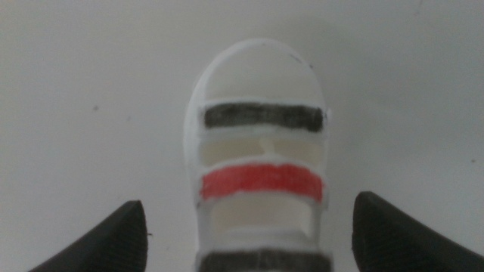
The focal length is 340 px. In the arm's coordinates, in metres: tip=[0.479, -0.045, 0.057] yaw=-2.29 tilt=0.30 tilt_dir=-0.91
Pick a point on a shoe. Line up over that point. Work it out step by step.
Shoe: at (260, 181)
Spot straight below the gripper: (256, 219)
Offset right in the image ~ 0.000 m
Offset up in the image ~ 0.016 m
Image right, in the arm's axes = (cos(yaw), sin(yaw)) = (cos(-2.29), sin(-2.29)) = (-0.659, -0.752)
Image up, in the arm's axes = (-sin(yaw), cos(yaw)) = (0.752, -0.659)
Move = offset right * image right + offset up * image up = 0.000 * (-0.659, -0.752) + 0.016 * (0.752, -0.659) = (0.012, -0.011) m
Target = tip + move = (0.479, -0.045) + (0.012, -0.011) = (0.491, -0.056) m
Distance to move = sqrt(0.012**2 + (-0.011)**2) = 0.016 m
Lined up to begin with (within 0.02 m)? 0.016 < 0.02, so yes
